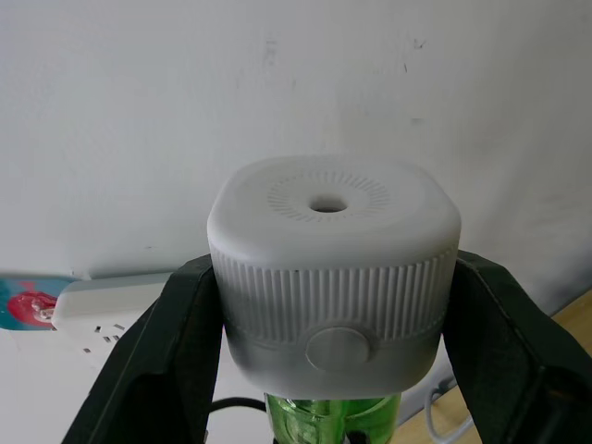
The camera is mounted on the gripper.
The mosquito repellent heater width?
0.049 meters
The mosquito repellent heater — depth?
0.067 meters
